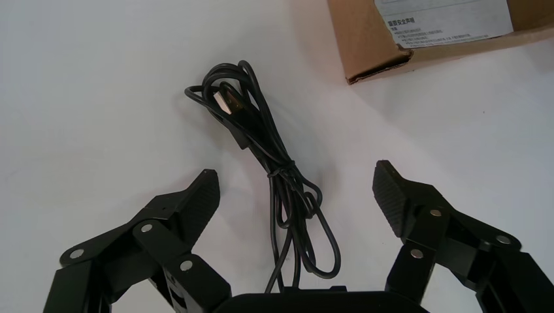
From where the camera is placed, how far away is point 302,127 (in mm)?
188

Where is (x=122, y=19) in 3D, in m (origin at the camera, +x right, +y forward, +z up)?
(-0.082, 0.149, 0.074)

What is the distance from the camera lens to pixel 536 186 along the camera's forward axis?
0.27 meters

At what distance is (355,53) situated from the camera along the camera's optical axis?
6.84 inches

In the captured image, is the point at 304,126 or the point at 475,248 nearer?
the point at 475,248

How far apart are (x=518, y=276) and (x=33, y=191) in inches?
7.61

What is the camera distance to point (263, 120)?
15.7 centimetres

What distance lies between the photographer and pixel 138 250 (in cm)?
9.7

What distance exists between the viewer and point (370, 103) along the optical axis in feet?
0.68

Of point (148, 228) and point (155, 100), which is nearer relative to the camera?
point (148, 228)

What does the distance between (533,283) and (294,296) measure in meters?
0.07

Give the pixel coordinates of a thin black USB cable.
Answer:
(287, 189)

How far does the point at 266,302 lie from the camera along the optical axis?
0.215ft

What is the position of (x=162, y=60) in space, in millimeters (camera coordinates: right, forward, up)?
(-64, 156, 54)

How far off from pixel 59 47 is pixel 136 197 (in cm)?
8.3

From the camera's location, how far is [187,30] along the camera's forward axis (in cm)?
16.1

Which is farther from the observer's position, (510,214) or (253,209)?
(510,214)

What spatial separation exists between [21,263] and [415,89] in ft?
0.88
